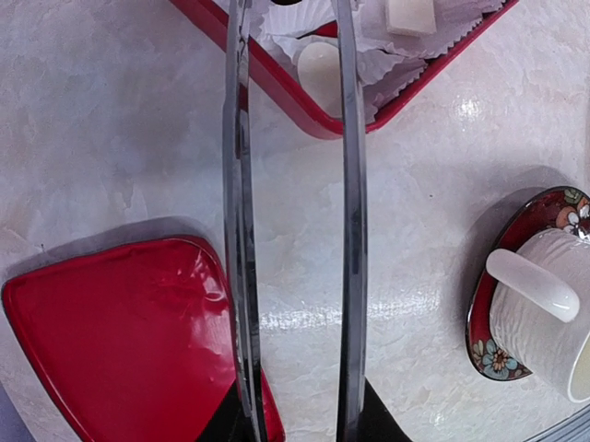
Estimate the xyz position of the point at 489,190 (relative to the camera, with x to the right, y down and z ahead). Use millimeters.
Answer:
(127, -21, 188)

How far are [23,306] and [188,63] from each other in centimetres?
21.0

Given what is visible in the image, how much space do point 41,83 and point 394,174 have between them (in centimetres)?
23.0

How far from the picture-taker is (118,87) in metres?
0.16

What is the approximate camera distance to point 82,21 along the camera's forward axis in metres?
0.14

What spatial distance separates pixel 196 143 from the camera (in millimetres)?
169

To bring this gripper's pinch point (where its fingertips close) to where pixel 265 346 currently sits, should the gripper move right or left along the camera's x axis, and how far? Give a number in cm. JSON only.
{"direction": "left", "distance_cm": 2.0}

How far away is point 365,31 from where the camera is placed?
143 millimetres

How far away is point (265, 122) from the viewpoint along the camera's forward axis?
17.0cm

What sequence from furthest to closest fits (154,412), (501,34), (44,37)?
(154,412)
(501,34)
(44,37)

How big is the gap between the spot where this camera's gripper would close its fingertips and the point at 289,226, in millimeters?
101

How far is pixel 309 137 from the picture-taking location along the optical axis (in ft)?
0.57

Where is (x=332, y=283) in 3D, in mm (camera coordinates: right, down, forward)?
(22, 37, 192)

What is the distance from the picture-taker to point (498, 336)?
18.7cm

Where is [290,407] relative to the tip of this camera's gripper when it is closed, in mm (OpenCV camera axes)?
(-5, 85, 117)

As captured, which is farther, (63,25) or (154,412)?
(154,412)

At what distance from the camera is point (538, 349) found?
143mm

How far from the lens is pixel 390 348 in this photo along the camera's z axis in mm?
206

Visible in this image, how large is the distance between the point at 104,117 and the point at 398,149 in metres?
0.17

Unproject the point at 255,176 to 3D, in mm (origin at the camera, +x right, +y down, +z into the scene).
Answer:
(-22, -25, 175)

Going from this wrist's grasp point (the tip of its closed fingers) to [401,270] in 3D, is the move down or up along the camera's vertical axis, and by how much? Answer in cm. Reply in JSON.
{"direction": "up", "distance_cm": 2.1}

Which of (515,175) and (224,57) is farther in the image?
(515,175)

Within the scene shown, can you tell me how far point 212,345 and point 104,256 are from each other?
87mm

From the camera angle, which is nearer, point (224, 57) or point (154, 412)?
point (224, 57)

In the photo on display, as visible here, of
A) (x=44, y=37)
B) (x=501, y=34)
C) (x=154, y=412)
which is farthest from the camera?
(x=154, y=412)

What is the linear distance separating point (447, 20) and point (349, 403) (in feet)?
0.63

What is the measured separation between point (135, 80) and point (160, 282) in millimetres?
119
